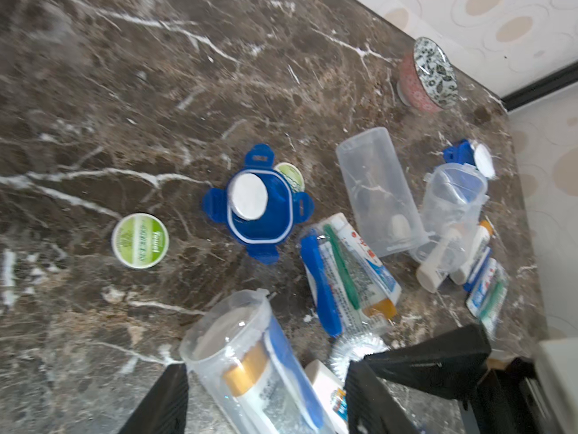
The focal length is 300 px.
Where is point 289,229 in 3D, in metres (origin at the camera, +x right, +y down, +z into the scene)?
(-0.001, 0.013, 0.333)

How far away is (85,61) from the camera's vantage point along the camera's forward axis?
0.854 feet

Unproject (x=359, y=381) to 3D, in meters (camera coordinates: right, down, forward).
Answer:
(0.020, 0.044, 0.087)

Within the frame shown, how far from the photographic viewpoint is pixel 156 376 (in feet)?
0.809

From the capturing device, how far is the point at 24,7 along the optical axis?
0.240 metres

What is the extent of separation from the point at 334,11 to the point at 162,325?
49.3 centimetres

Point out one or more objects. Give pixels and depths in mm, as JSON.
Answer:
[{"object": "white round packet", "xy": [248, 196], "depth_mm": 307}, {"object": "blue lid", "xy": [259, 231], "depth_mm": 320}]

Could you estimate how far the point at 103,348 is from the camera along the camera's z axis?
0.229 metres

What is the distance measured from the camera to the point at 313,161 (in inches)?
15.51

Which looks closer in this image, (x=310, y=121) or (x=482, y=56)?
(x=310, y=121)

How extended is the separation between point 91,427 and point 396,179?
0.368m

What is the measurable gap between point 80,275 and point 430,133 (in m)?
0.574

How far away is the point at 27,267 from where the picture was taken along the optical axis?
0.692 ft

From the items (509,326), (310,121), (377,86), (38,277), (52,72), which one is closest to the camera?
(38,277)

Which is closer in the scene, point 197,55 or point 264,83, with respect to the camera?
point 197,55

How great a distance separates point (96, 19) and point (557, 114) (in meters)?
0.950

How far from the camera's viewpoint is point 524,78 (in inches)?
30.02

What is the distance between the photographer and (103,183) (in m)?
0.251
